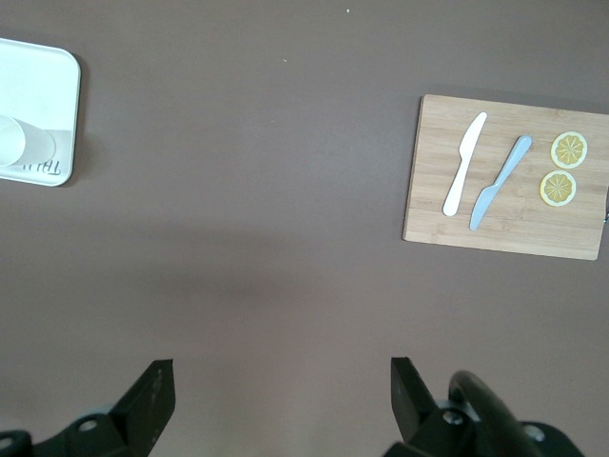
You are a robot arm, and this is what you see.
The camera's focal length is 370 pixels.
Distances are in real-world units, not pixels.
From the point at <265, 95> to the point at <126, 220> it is 31.6 cm.
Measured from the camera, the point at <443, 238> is 61.7 cm away.
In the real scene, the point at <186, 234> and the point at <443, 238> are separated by 43.4 cm, point to point.
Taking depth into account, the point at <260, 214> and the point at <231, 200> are 5.4 cm apart.
